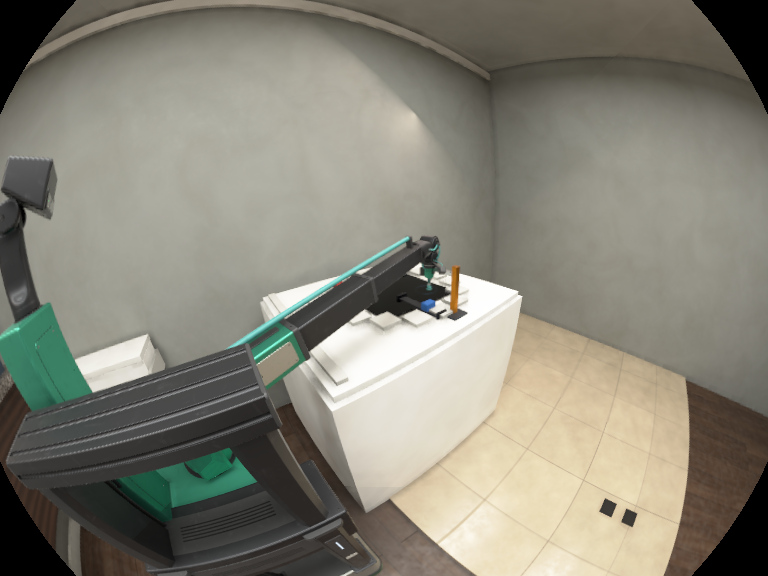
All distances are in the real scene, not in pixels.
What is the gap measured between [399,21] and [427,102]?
2.693 ft

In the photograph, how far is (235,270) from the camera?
1.29 m

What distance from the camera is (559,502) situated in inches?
30.47

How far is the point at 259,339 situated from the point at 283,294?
0.89 meters

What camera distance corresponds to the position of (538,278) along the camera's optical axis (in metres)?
2.51

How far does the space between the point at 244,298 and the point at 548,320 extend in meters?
2.99

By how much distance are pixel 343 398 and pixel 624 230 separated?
2668 millimetres

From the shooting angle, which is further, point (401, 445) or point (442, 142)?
point (442, 142)

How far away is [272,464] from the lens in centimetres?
21.8

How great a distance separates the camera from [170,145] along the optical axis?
85.1 centimetres

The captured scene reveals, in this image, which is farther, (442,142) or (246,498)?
(442,142)

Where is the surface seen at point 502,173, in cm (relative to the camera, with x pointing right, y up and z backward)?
(136.2, 131.6, -249.7)

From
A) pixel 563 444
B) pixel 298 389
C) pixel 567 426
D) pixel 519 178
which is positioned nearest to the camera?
pixel 298 389

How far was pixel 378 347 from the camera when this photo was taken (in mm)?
849

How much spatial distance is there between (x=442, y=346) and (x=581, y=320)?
232.2 centimetres

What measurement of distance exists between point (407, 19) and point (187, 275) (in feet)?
8.15

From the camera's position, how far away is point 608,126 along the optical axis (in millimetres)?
1344

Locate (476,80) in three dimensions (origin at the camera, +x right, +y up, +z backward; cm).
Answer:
(102.7, 230.3, -202.4)

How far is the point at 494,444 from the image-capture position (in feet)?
4.16

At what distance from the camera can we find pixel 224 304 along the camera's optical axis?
129.6cm

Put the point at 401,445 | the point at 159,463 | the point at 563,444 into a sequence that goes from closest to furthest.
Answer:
the point at 159,463
the point at 401,445
the point at 563,444

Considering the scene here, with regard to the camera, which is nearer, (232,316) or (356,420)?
(356,420)

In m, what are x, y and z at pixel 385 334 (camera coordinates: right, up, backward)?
(0.006, -0.171, -0.924)
